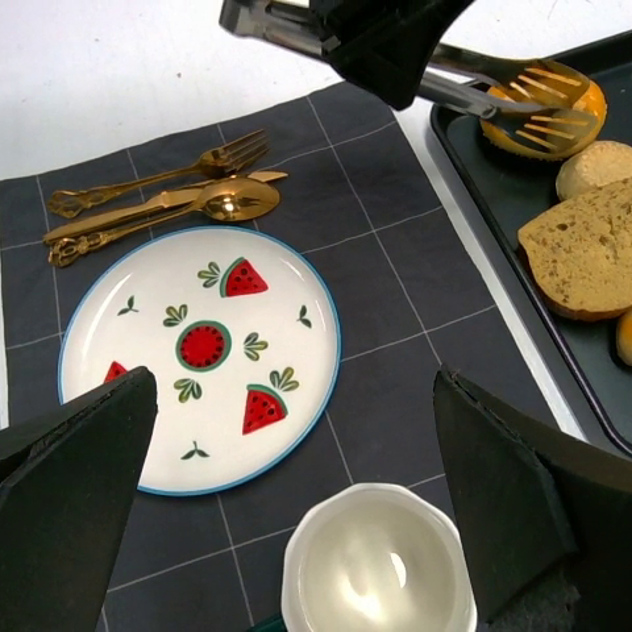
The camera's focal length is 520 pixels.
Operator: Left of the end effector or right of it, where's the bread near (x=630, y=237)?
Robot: Hmm, right.
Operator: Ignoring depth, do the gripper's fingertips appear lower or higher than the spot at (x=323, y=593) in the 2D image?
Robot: In the 2D image, the gripper's fingertips appear higher than the spot at (x=323, y=593).
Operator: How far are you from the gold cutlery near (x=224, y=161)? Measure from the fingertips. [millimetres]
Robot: That's about 343 mm.
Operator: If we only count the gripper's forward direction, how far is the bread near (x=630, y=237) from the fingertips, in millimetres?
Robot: I'd say 180 mm.
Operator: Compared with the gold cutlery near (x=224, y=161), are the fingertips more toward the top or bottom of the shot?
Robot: The fingertips are nearer the bottom of the shot than the gold cutlery near (x=224, y=161).
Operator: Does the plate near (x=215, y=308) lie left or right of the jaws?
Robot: Should be left.
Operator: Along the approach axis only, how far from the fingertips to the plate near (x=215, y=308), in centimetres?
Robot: 17.7 cm in the pointing direction.
